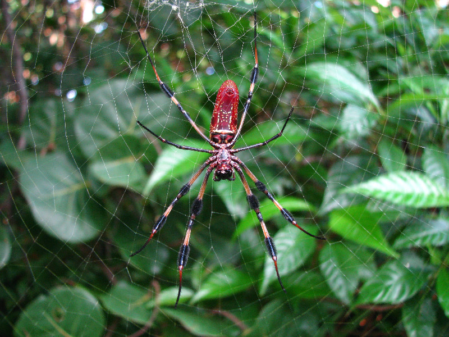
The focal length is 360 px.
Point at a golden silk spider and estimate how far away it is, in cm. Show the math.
Pixel: (220, 158)
Edges: (175, 304), (254, 14)
Size in the image = √((254 - 175)² + (304 - 14)²) = 301 px
True size ≈ 10.5 cm
Distance = focal length · true size / size in the image = 360 · 10.5 / 301 = 12.6 cm
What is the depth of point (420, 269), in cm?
10.6
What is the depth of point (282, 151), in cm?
14.2
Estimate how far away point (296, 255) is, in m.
0.109
